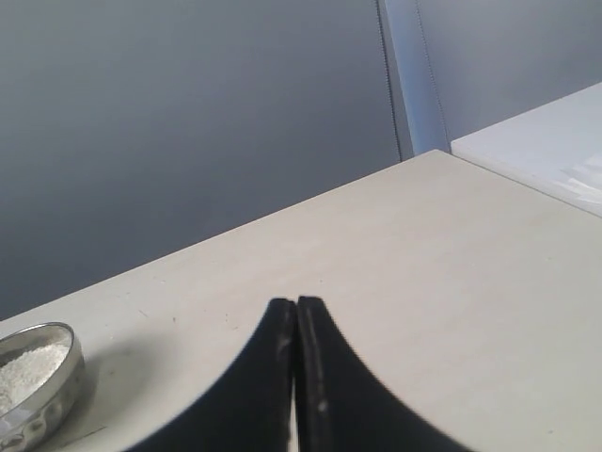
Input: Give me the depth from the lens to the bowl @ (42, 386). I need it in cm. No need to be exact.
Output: 41 centimeters
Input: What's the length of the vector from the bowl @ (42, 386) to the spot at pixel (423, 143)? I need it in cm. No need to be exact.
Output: 87 centimeters
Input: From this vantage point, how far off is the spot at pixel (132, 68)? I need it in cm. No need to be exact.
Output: 84 centimeters
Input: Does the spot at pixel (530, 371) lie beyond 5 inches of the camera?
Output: yes
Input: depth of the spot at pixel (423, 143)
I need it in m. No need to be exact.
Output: 1.05 meters
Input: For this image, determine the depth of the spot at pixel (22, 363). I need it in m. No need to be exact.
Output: 0.48 meters
